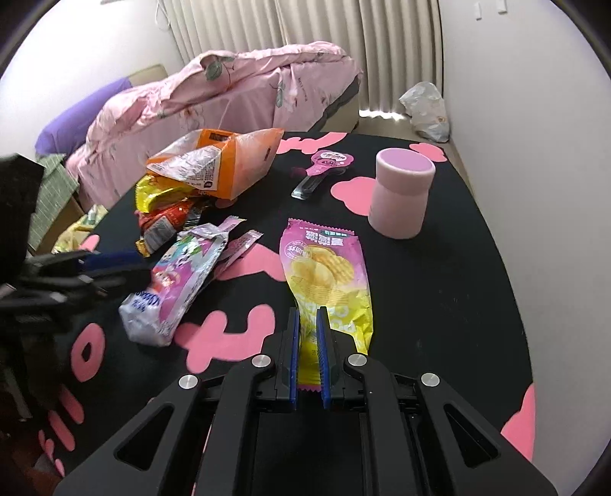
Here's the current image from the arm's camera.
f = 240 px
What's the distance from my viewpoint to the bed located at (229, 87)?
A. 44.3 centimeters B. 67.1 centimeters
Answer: A
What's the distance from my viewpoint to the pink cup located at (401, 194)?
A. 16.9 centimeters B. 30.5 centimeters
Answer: A
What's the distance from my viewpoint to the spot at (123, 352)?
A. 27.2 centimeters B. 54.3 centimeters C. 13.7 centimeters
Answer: C
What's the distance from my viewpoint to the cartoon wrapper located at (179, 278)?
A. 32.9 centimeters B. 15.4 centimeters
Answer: B
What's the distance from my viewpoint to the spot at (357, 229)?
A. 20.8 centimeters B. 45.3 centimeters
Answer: A
